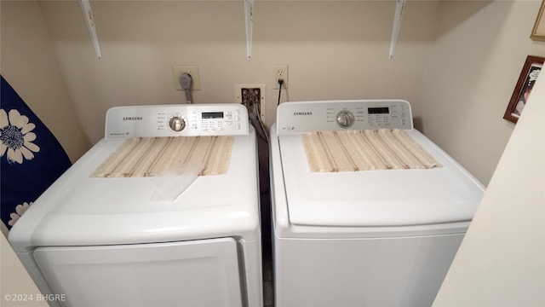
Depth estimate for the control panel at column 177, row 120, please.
1437 mm
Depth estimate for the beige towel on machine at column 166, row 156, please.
1295 mm
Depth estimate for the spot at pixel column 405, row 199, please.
1064 mm
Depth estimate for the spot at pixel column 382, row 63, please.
1630 mm
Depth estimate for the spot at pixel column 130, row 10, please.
1454 mm
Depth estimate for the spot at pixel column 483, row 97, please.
1275 mm
